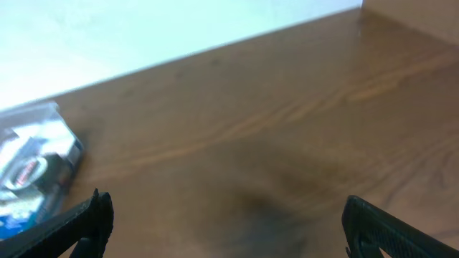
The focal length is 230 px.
lateral correction for the box seen at (40, 145): left
TCP to the box seen at (40, 145) along tool axis (m): 0.270
